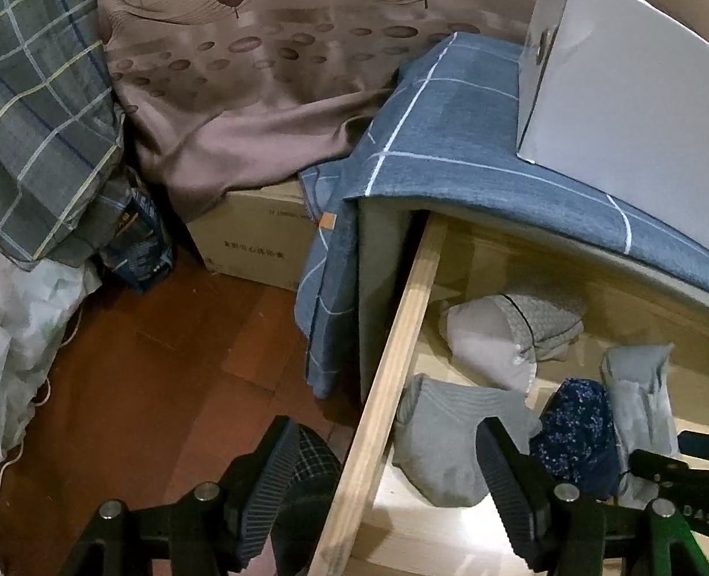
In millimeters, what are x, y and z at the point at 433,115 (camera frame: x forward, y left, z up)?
(193, -45, 106)

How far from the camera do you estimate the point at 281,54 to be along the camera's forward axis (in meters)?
0.442

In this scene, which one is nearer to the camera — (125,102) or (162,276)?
(125,102)

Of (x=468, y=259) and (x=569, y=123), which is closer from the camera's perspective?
(x=569, y=123)

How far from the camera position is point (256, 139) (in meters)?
0.505

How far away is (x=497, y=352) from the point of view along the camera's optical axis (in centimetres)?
21.7

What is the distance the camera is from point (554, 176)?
157 millimetres

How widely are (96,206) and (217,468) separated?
47.7 cm

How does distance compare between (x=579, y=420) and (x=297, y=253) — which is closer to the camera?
(x=579, y=420)

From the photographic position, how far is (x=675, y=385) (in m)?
0.222

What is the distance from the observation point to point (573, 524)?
0.166ft

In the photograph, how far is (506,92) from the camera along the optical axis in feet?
0.738

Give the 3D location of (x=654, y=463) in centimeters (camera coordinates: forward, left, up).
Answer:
(14.2, -18.9, -10.7)

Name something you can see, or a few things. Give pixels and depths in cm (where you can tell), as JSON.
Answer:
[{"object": "white XINCCI box", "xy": [679, 149]}, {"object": "wooden drawer", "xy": [386, 367], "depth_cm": 17.1}, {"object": "cardboard box", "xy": [254, 235], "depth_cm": 55.3}, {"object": "blue checked cloth", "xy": [450, 132], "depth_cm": 18.1}]

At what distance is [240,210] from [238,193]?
0.033 meters

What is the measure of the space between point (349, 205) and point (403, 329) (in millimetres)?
70

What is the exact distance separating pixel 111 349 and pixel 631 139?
2.709 ft

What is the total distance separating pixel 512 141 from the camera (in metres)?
0.179
